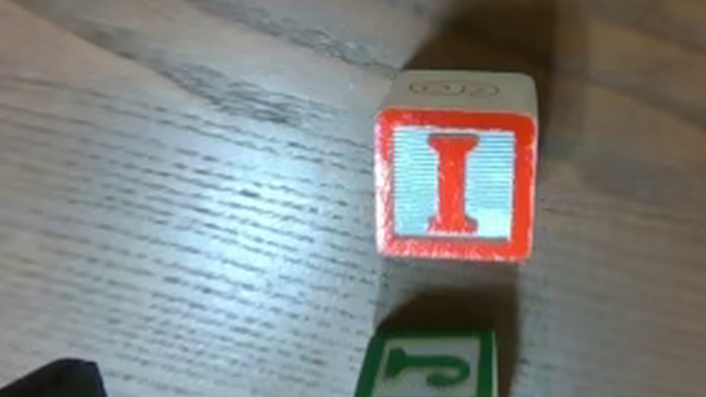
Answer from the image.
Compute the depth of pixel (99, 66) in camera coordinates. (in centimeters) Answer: 19.0 cm from the camera.
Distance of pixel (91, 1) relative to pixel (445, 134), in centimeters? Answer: My estimate is 8.7 cm.
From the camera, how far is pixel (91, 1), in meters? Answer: Roughly 0.184 m.
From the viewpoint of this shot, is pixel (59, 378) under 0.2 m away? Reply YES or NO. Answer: YES
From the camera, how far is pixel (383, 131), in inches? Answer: That's 5.9 in.
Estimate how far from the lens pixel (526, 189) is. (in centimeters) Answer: Approximately 14.9 cm.
